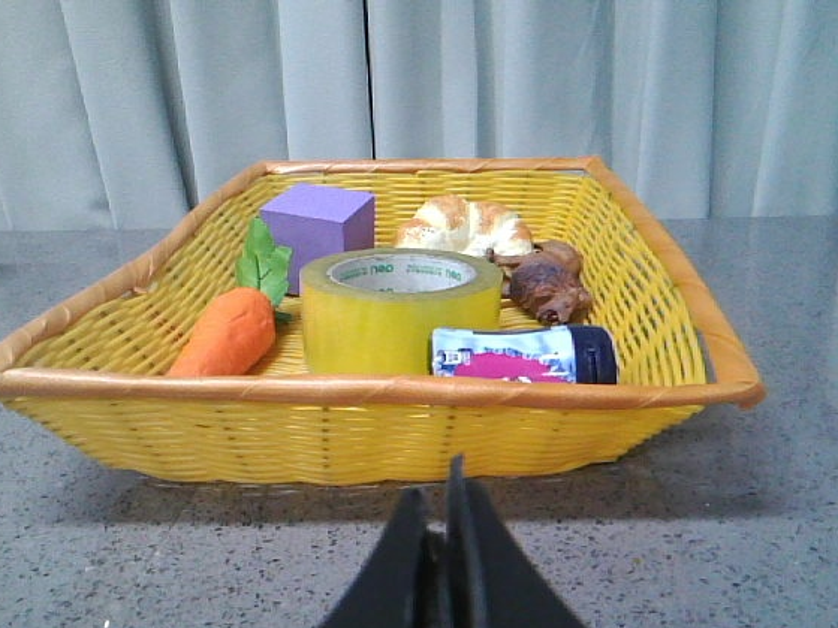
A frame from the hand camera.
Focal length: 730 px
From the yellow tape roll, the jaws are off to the right as seen in the photo.
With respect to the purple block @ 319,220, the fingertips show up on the right side of the frame.
